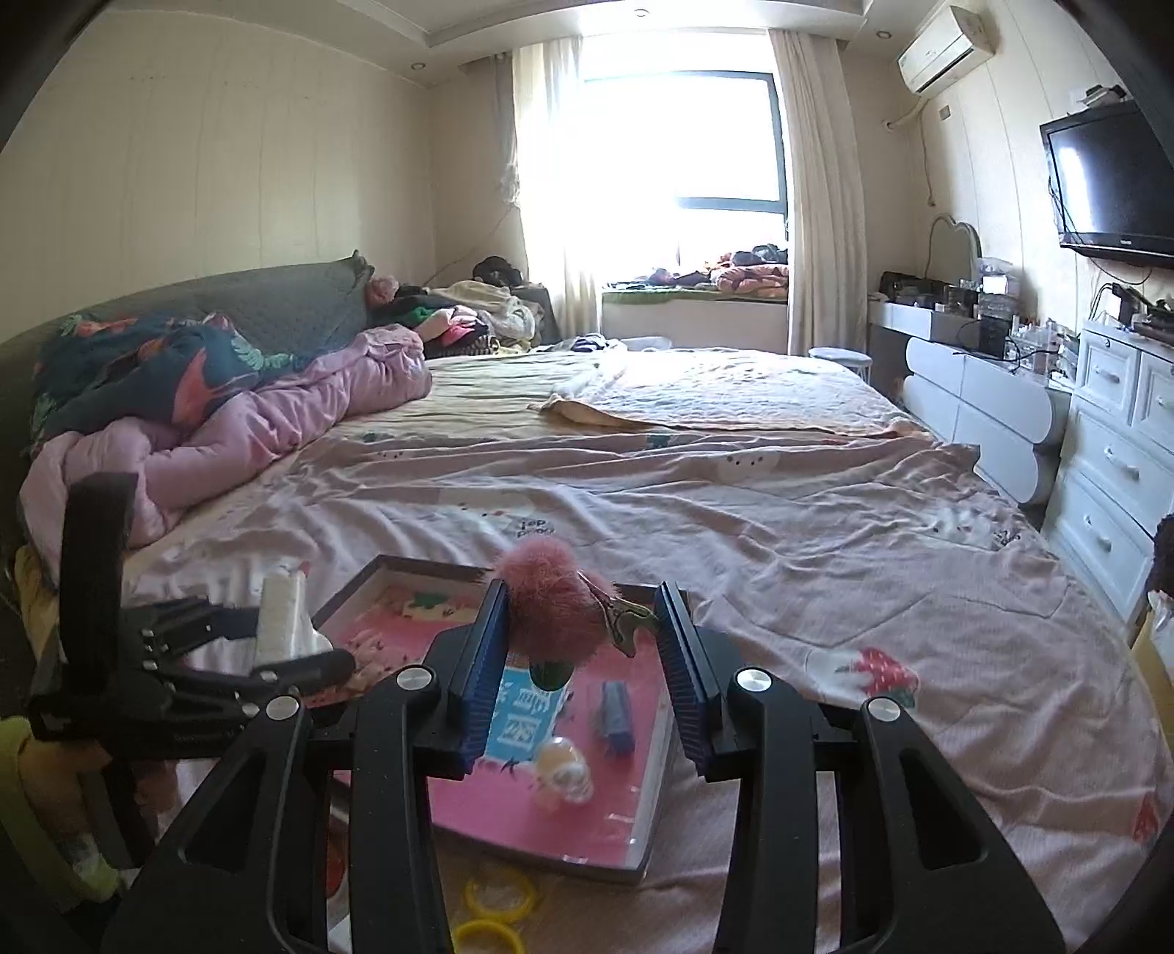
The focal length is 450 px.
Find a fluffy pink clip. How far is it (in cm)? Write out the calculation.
Pixel: (556, 621)
Opposite edges: (499, 561), (597, 648)
Apparent size = sqrt((597 - 499)**2 + (648 - 561)**2) = 131 px
Physical size ~ 3.6 cm
Depth = focal length * physical size / apparent size = 450 * 3.6 / 131 = 12.4 cm
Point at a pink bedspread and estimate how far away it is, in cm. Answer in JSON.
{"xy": [381, 372], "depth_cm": 117.3}
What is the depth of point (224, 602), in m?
0.386
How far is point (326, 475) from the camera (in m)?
0.714
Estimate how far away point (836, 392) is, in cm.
101.0
